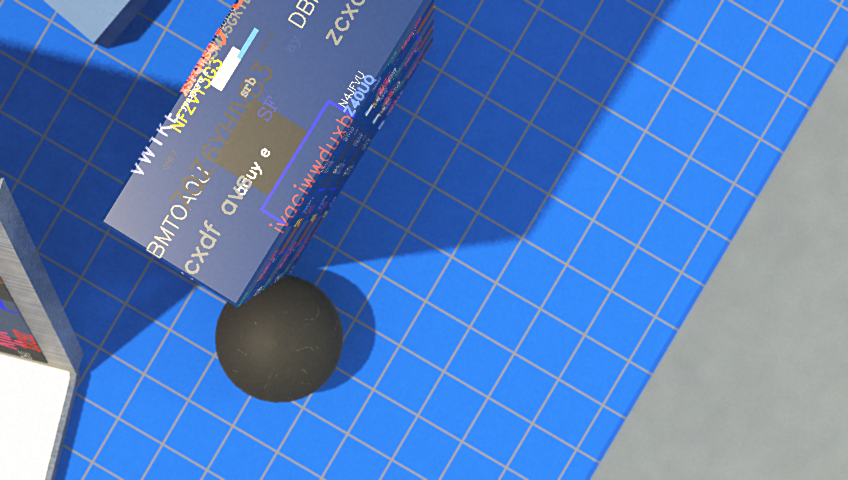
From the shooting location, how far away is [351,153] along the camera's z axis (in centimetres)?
58.9

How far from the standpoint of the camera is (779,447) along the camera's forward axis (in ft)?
5.257

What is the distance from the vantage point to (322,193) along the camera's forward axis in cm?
56.3

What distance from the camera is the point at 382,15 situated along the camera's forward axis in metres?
0.487

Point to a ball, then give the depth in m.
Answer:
[280, 341], 0.640 m

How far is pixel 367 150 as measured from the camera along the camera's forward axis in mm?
682

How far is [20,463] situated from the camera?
26.50 inches

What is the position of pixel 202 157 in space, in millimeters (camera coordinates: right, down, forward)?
(-55, -21, 488)

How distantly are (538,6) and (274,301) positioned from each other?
0.456 ft

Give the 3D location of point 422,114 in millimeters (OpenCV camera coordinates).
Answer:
(-1, -44, 681)

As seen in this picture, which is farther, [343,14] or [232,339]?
[232,339]

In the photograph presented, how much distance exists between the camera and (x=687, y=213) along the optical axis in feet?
2.238

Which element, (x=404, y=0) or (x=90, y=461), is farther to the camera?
(x=90, y=461)

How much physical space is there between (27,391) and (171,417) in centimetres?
5.0

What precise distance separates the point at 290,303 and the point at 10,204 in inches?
6.51

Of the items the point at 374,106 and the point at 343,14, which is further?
the point at 374,106

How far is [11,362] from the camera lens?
672 mm
